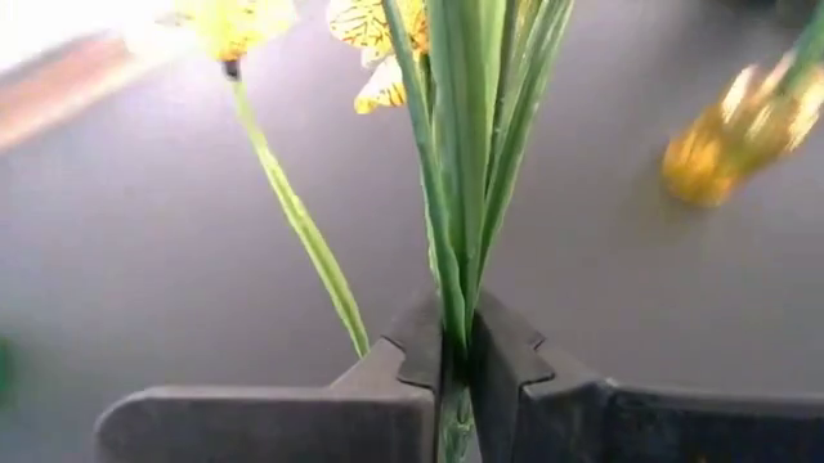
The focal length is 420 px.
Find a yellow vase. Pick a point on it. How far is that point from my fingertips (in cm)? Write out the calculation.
Where the fingertips would meet: at (453, 308), depth ≈ 11.0 cm
Yellow vase: at (751, 129), depth ≈ 28.4 cm
Ahead = object depth − fingertip depth = 28.4 − 11.0 = 17.4 cm
Right of the fingertips ≈ 22.1 cm
Down from the fingertips ≈ -9.2 cm
Straight-line distance = √(ahead² + right² + down²) = √(17.4² + 22.1² + (-9.2)²) = 29.6 cm
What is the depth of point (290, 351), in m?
0.268
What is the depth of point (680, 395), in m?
0.037
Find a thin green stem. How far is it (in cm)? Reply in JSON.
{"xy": [318, 251], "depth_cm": 29.7}
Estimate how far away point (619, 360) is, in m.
0.281
